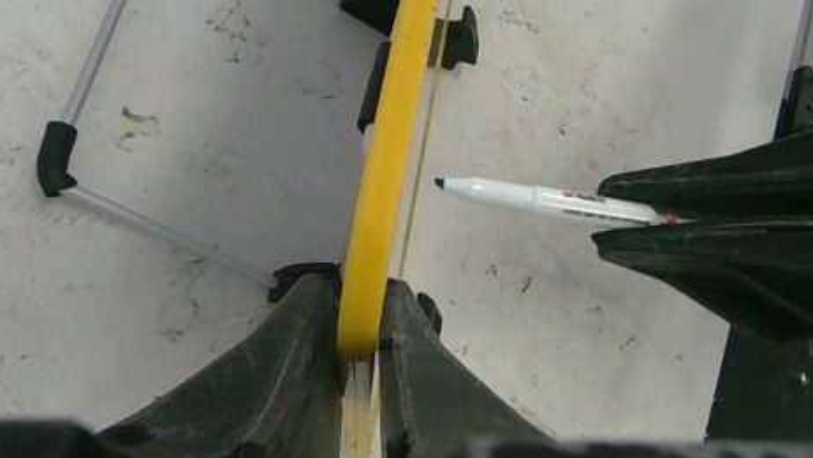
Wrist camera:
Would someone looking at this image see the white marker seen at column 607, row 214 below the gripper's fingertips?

No.

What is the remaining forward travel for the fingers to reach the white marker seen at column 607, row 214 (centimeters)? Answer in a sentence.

The forward offset of the white marker seen at column 607, row 214 from the gripper's fingertips along the tool axis is 7.0 centimeters.

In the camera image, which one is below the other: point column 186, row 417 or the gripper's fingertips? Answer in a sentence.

In the camera image, point column 186, row 417 is below the gripper's fingertips.

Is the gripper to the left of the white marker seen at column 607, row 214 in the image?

yes

